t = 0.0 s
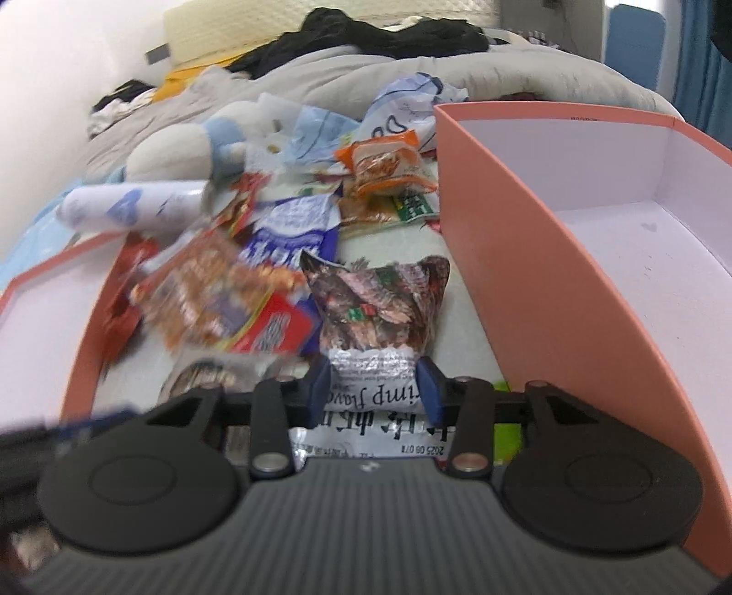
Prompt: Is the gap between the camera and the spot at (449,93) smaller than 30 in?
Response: yep

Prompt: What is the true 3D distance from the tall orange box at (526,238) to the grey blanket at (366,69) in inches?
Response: 21 in

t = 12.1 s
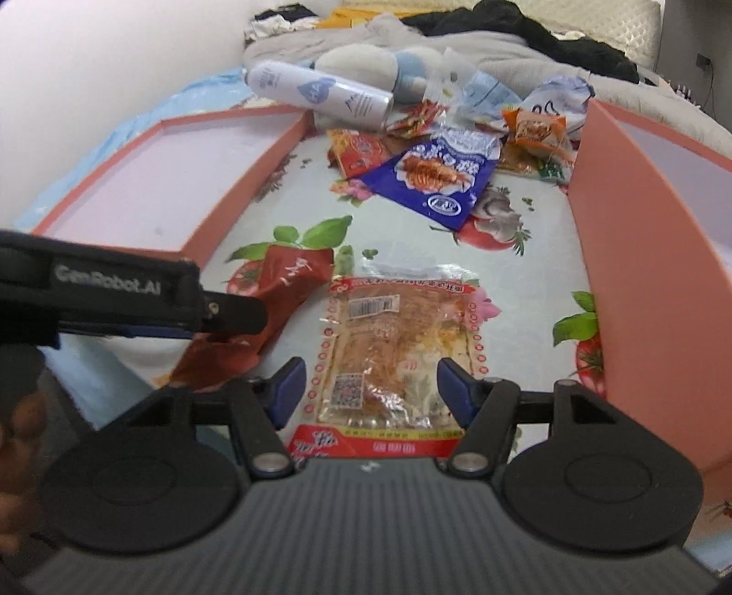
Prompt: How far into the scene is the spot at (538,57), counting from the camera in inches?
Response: 22 in

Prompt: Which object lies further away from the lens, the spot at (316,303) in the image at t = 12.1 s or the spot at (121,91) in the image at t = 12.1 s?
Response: the spot at (121,91) in the image at t = 12.1 s

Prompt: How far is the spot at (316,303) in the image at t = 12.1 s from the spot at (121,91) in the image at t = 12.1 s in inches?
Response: 59 in

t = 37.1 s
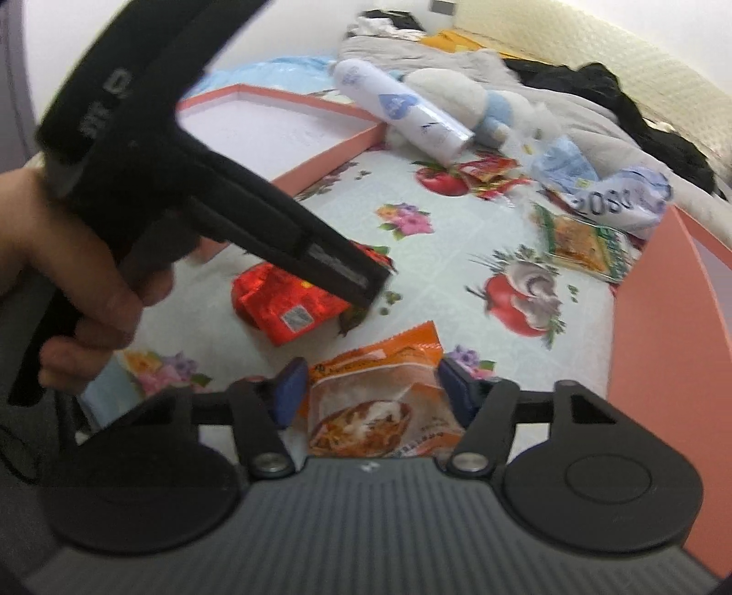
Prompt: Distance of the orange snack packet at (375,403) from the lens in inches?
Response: 5 in

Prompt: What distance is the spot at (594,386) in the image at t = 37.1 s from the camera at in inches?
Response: 8 in

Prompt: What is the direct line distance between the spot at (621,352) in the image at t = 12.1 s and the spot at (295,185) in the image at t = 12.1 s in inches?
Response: 13 in

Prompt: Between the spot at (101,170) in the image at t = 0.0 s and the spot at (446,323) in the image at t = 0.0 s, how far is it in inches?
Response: 32 in

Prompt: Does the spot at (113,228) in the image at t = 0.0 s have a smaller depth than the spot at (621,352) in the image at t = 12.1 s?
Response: nope

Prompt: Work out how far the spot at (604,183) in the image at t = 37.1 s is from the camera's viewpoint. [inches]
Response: 14 in

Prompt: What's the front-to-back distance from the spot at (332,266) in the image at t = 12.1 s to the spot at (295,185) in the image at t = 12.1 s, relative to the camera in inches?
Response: 4 in

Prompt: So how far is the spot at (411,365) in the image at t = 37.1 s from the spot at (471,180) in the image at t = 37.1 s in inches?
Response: 13 in

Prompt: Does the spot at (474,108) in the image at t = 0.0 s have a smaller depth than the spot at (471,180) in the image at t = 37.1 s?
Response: yep

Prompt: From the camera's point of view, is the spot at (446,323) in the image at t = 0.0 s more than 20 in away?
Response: nope

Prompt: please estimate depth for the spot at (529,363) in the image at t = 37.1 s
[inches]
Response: 9 in

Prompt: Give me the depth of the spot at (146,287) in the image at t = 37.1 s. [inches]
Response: 4 in

